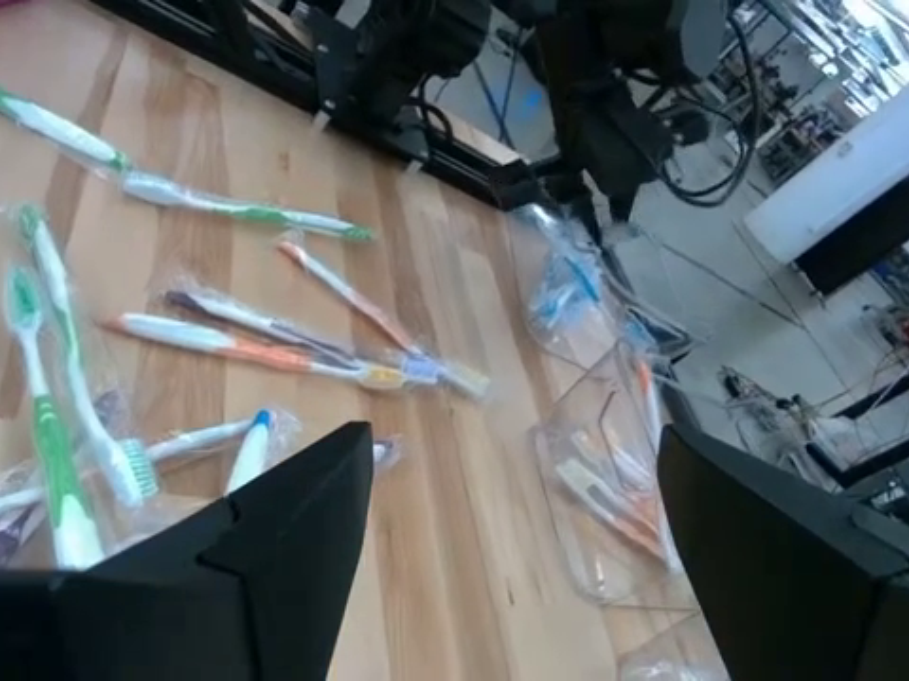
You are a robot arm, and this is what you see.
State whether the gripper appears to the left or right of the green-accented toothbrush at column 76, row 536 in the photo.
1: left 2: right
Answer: 2
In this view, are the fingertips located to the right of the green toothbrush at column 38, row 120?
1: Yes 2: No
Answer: 1
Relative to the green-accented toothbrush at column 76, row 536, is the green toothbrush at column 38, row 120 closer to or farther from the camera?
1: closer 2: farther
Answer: 2
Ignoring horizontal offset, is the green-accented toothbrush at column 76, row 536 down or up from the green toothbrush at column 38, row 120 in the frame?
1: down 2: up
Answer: 1
